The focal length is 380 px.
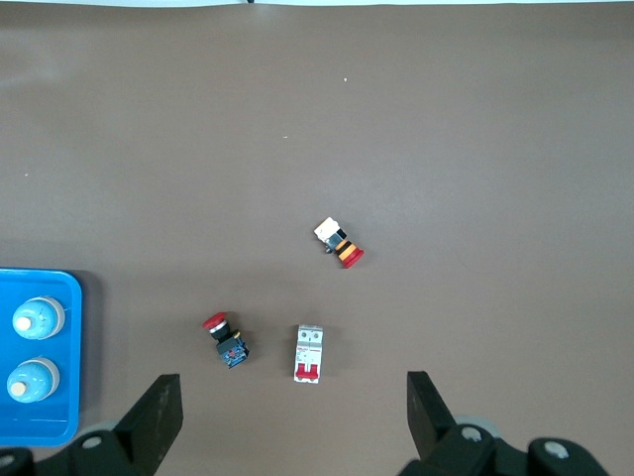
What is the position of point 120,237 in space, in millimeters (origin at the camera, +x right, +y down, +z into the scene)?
(-309, -3, 591)

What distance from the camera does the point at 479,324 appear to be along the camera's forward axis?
601 mm

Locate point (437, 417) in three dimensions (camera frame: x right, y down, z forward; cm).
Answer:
(3.6, 5.4, 11.5)

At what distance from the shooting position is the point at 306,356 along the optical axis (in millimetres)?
535

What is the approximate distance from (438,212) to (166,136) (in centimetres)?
43.6

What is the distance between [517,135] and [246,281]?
0.48 meters

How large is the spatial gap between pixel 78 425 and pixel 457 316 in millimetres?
621

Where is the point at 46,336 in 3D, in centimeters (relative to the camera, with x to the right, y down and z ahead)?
(-41.1, 14.6, 57.1)

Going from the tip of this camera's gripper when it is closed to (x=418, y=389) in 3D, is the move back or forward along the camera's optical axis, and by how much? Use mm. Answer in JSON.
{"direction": "back", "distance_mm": 32}

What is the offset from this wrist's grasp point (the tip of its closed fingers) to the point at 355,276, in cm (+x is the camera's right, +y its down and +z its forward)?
(6.7, -0.3, 43.4)

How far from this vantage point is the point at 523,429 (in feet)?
1.98

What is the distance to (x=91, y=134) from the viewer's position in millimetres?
587

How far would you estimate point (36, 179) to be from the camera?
1.927 ft

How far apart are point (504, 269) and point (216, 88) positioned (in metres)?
0.53

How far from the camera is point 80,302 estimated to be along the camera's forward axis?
0.56 m

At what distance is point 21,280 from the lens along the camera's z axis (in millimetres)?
587

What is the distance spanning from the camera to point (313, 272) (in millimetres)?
597

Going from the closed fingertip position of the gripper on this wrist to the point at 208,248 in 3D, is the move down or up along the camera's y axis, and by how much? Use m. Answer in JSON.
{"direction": "up", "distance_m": 0.046}

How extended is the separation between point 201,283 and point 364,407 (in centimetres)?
32.1

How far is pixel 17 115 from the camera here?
0.58 metres

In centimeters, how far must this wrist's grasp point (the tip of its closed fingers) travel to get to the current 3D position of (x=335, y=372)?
46.4

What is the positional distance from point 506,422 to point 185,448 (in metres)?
0.51
